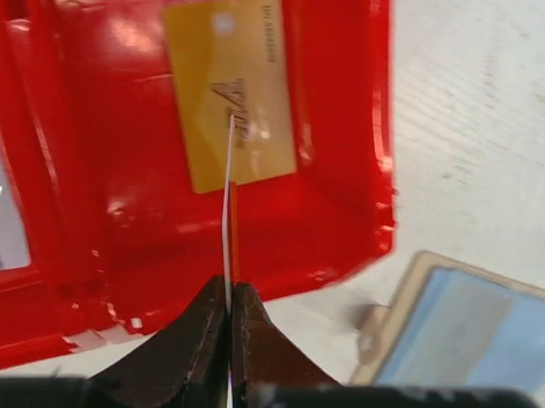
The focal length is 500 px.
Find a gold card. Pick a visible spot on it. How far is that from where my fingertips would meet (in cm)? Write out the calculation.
Where the fingertips would meet: pixel (232, 290), depth ≈ 14.9 cm
Gold card: pixel (222, 31), depth ≈ 22.4 cm
Forward = object depth - fingertip depth = 22.4 - 14.9 = 7.5 cm
Right of the fingertips ≈ -0.7 cm
Down from the fingertips ≈ -10.8 cm
Distance = sqrt(forward^2 + right^2 + down^2) = sqrt(7.5^2 + (-0.7)^2 + (-10.8)^2) = 13.2 cm
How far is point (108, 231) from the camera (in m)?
0.24
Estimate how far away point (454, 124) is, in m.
0.28
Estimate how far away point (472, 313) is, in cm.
32.7
